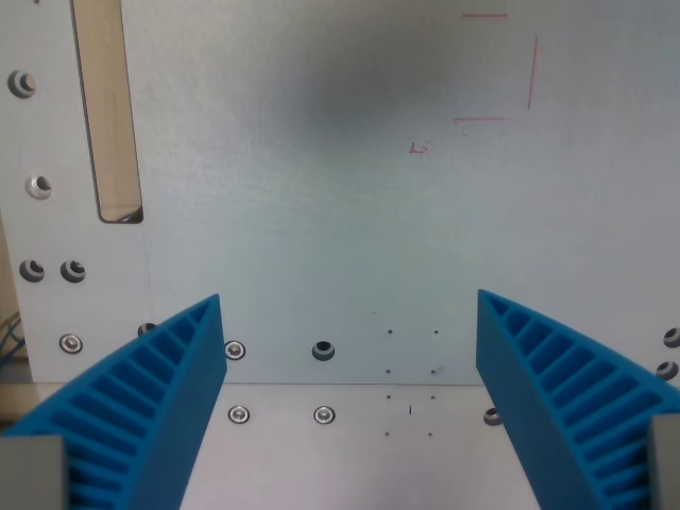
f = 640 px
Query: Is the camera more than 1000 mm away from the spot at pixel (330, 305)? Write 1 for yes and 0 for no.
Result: 0
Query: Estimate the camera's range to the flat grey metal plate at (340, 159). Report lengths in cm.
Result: around 43.0 cm
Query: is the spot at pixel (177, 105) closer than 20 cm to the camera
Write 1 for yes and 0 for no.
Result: 0
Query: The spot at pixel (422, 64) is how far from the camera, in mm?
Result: around 409 mm
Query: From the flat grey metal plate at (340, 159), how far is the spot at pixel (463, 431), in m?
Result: around 0.243 m
